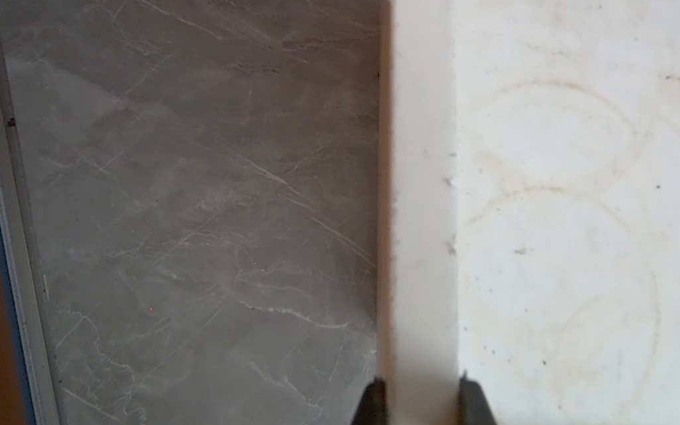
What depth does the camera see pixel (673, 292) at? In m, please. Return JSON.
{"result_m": 0.105}
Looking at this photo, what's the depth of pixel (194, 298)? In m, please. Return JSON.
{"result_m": 0.384}
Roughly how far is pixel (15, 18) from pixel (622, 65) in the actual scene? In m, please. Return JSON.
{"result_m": 0.466}
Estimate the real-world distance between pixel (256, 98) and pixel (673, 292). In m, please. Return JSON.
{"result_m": 0.334}
